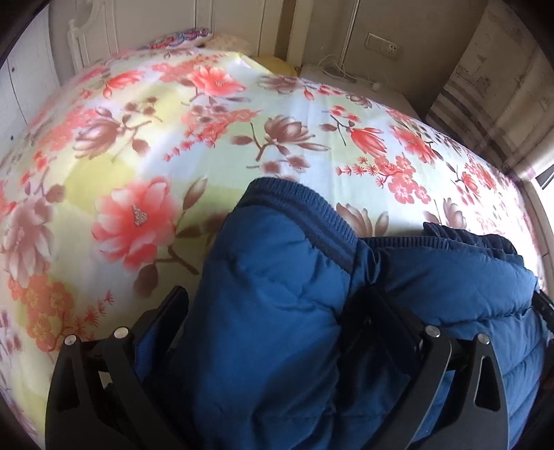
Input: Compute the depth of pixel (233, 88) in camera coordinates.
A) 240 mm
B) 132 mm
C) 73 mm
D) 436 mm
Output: A
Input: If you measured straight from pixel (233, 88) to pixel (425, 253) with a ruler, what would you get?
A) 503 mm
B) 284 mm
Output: B
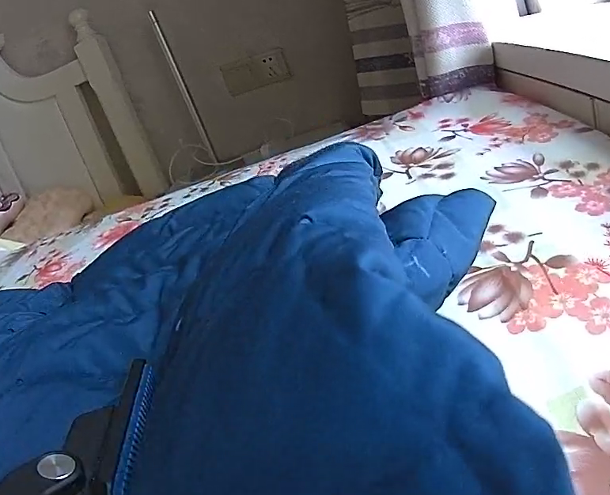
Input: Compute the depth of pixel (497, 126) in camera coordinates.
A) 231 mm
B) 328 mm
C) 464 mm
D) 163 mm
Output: C
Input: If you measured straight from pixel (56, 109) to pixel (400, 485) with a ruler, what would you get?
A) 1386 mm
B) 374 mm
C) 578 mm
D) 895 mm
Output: A
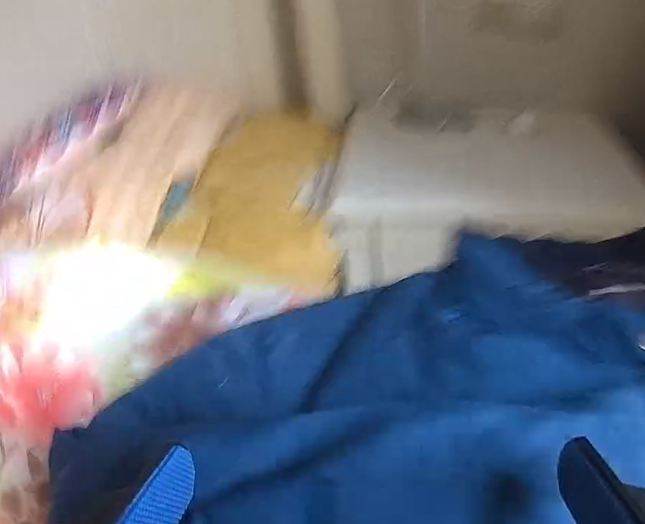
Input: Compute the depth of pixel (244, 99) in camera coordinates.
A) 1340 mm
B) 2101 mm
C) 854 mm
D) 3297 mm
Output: C
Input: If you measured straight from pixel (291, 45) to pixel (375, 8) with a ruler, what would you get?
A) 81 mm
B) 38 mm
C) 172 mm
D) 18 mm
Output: C
